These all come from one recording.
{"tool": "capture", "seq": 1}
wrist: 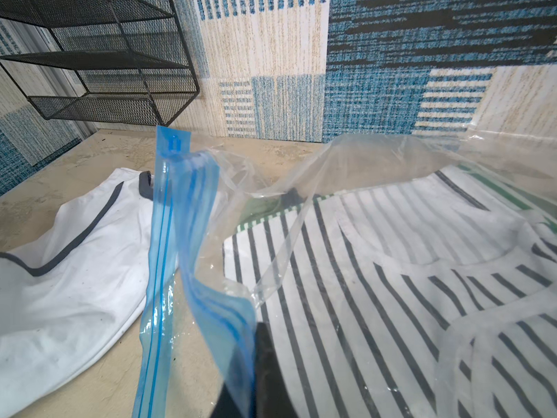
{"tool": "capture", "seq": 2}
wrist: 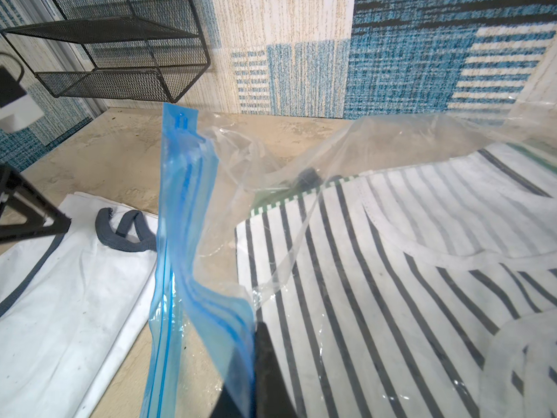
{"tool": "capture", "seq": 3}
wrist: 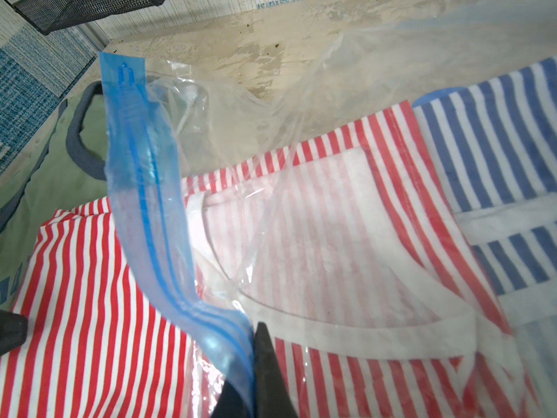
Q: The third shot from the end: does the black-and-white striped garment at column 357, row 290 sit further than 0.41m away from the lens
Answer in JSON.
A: {"result": false}
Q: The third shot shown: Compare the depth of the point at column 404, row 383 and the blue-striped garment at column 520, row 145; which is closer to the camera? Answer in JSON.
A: {"result": "point at column 404, row 383"}
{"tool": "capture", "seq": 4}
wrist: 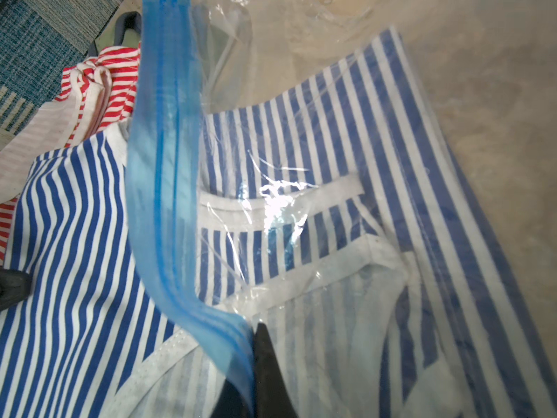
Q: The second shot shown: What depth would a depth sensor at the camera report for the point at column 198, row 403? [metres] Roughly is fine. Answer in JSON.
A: {"result_m": 0.18}
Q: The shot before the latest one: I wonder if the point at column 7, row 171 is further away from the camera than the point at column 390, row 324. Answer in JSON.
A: {"result": true}
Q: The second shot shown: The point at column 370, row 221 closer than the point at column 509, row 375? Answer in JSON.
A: {"result": false}
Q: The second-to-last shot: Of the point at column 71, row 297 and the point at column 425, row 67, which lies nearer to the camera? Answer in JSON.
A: {"result": "point at column 71, row 297"}
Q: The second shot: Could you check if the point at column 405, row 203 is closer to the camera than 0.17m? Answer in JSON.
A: {"result": false}
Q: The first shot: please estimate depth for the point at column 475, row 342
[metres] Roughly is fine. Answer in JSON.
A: {"result_m": 0.20}
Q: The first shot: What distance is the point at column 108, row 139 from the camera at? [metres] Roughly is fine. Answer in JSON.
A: {"result_m": 0.55}
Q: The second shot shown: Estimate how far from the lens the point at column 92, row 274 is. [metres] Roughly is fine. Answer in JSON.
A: {"result_m": 0.25}
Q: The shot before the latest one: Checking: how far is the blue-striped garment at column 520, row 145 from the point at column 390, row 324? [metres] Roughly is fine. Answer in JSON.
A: {"result_m": 0.12}
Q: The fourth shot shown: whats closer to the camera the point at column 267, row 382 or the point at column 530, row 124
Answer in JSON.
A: {"result": "point at column 267, row 382"}
